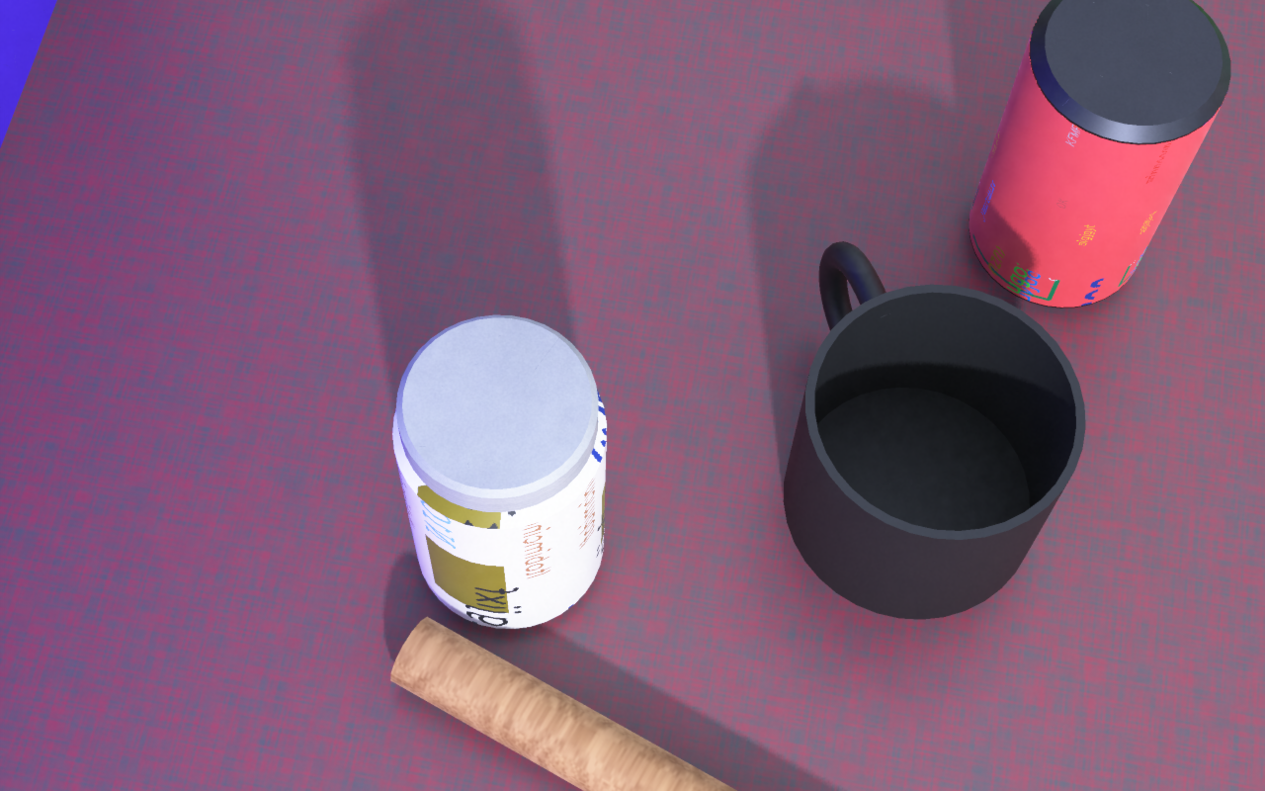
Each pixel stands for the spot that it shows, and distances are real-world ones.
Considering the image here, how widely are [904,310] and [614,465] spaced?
121 mm

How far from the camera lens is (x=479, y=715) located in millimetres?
648

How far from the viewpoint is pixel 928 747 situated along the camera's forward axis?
0.668 metres

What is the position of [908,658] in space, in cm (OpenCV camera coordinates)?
(9.5, 9.1, 68.1)

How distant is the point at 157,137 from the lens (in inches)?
30.06

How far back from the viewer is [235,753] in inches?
26.05

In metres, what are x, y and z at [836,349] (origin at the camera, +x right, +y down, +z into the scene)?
(0.068, -0.015, 0.658)

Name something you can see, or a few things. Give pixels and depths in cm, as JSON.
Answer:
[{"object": "can", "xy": [1095, 144], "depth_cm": 63.9}]

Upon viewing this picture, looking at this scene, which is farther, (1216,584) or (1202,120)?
(1216,584)

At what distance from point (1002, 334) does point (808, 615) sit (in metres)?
0.118

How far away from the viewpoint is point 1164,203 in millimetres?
684

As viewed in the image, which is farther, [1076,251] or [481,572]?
[1076,251]

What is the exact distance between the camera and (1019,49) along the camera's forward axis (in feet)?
2.591

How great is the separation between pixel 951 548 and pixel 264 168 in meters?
0.309

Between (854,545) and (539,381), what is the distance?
12.8cm

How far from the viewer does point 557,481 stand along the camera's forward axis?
58.0cm

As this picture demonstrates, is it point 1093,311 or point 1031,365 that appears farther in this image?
point 1093,311

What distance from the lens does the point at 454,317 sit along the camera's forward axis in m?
0.733
